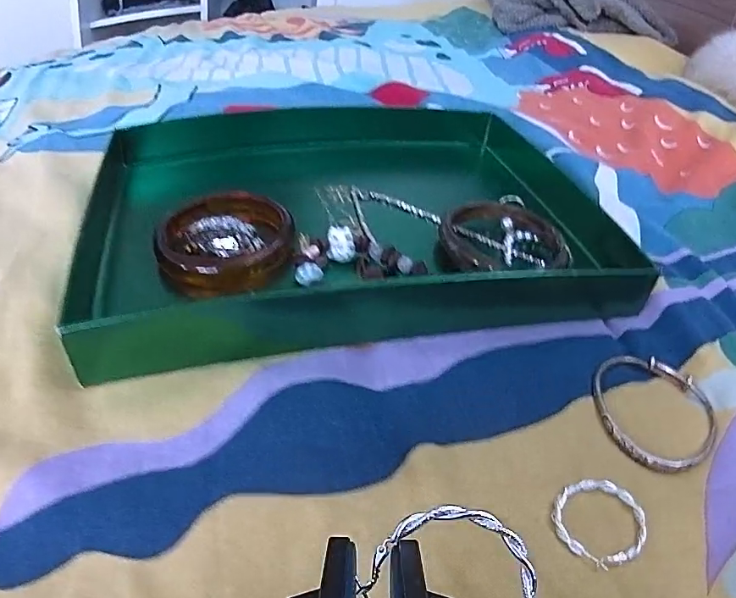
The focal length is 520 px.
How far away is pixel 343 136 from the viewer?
39.8 centimetres

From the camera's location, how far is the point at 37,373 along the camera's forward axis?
0.204 meters

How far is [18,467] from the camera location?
168mm

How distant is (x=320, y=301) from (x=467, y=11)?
0.953m

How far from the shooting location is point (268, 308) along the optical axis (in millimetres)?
208

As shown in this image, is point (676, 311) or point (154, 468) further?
point (676, 311)

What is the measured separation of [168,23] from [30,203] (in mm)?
1418

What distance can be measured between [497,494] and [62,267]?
0.254 meters

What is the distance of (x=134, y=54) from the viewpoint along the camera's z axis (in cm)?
67.7

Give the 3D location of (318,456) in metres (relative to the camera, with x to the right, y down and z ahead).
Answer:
(-0.019, 0.057, 0.186)

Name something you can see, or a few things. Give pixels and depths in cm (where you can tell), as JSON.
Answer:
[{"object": "twisted silver hoop earring", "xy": [495, 560]}, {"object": "green tray", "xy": [360, 334], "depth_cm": 23.1}, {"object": "matching twisted hoop", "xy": [600, 523]}, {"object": "larger engraved metal bangle", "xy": [655, 412]}]

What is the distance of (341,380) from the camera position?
0.706ft

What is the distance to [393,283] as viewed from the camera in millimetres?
218

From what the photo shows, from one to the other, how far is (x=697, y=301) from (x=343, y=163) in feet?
0.849

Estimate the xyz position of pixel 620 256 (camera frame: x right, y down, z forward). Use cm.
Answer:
(15.2, -3.2, 29.3)

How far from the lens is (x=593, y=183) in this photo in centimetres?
36.4

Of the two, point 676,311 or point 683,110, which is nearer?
point 676,311

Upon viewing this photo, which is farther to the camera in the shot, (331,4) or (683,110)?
(331,4)
